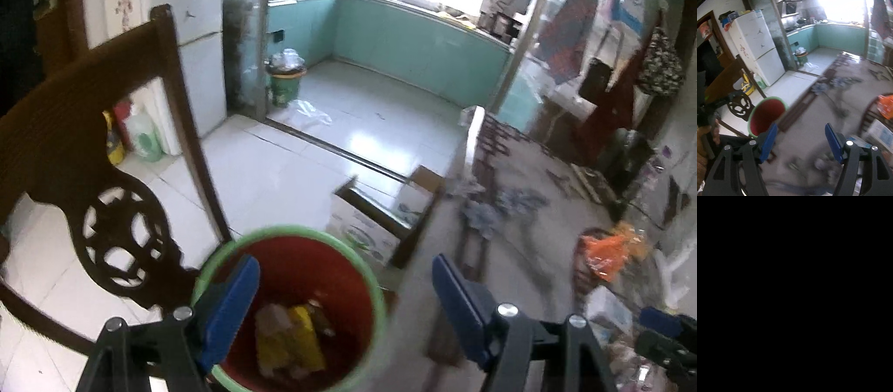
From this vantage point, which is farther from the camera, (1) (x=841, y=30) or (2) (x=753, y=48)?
(1) (x=841, y=30)

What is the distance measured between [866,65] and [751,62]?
1.65 meters

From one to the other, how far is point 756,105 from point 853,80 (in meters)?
0.52

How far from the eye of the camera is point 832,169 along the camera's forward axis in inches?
6.60

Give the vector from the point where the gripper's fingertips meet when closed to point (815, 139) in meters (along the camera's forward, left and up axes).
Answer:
(0.110, -0.048, -0.076)

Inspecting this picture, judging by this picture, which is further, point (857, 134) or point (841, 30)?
point (841, 30)

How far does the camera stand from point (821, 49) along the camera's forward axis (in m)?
2.33

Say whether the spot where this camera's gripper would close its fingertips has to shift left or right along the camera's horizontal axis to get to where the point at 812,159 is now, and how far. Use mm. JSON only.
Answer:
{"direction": "right", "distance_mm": 35}

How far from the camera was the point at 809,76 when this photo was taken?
1.64m

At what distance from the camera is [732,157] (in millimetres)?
54

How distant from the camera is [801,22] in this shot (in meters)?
1.90

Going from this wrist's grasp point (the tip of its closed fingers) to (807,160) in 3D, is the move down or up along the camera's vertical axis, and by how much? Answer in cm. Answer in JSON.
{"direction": "down", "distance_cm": 12.4}

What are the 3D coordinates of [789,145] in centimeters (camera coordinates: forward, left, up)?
(24.7, 1.7, -13.9)

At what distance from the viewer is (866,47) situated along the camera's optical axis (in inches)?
25.96

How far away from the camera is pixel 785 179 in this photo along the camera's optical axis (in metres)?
0.18

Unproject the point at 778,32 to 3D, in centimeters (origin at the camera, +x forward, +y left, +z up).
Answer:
(134.7, 31.5, 117.0)

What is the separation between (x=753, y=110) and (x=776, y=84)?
1.30 meters

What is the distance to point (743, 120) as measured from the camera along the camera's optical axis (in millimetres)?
1432

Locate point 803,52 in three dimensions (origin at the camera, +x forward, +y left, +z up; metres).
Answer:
(1.746, -0.172, 0.932)

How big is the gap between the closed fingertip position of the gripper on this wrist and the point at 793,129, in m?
0.16

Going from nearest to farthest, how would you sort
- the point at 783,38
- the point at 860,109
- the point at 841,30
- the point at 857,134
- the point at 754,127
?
1. the point at 857,134
2. the point at 860,109
3. the point at 754,127
4. the point at 783,38
5. the point at 841,30

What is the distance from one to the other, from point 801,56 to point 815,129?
1.77 meters

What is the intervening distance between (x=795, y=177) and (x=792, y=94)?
1317 mm

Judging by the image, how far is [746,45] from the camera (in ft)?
3.69

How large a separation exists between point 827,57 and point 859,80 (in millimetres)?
1899

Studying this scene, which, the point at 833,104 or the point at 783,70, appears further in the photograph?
the point at 783,70

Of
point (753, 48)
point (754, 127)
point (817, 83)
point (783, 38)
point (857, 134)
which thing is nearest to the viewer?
point (857, 134)
